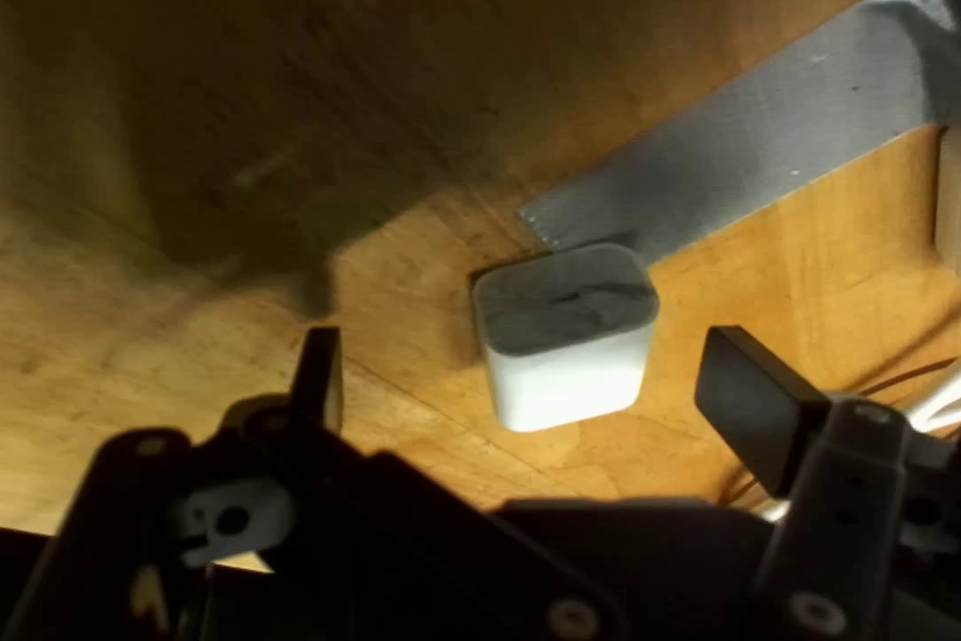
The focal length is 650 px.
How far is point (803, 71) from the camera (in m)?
0.131
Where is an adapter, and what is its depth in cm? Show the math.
Position in the image: (568, 347)
Opposite edges: (486, 356), (658, 313)
Apparent size = √((658 - 486)² + (356 - 313)²) = 177 px
Actual size ≈ 4.0 cm
Distance from the camera = focal length · actual size / apparent size = 650 · 4.0 / 177 = 14.7 cm
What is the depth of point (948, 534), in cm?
9.8
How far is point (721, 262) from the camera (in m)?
0.178
